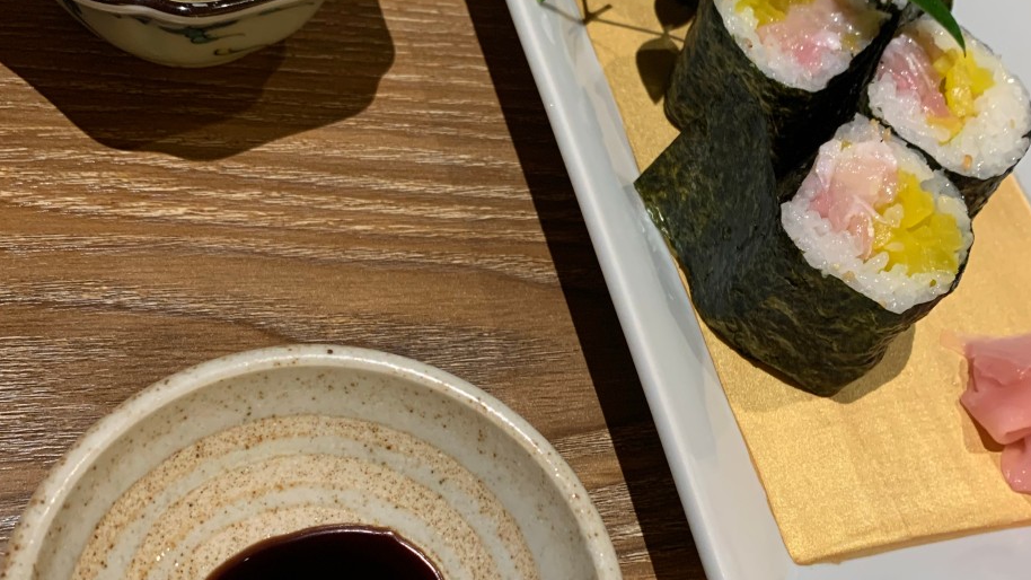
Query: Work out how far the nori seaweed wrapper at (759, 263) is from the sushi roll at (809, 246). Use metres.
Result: The distance of the nori seaweed wrapper at (759, 263) from the sushi roll at (809, 246) is about 0.008 metres.
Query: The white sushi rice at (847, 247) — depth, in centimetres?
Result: The white sushi rice at (847, 247) sits 24.0 centimetres from the camera.
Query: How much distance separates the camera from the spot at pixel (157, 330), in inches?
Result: The spot at pixel (157, 330) appears at a camera distance of 8.8 inches.
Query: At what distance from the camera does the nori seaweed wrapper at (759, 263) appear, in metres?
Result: From the viewpoint of this photo, the nori seaweed wrapper at (759, 263) is 0.240 metres away.
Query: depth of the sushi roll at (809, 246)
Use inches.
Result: The range from the camera to the sushi roll at (809, 246) is 9.4 inches.
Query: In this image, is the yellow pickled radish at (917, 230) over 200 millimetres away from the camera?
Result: Yes
